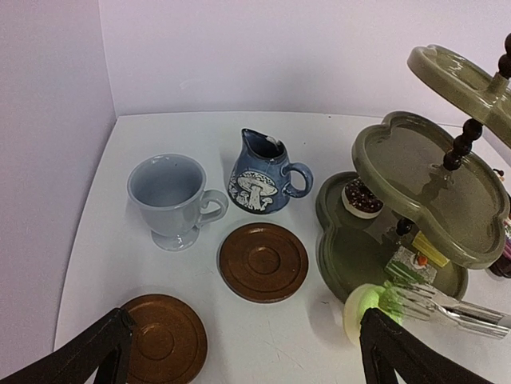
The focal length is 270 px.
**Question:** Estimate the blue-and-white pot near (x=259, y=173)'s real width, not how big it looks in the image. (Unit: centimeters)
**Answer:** 10.9 cm

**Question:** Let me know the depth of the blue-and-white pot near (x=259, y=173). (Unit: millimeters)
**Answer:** 352 mm

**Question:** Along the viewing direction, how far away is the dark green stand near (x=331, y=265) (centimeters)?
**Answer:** 32.2 cm

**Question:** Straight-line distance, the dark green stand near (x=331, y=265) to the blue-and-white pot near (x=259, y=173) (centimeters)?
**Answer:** 14.9 cm

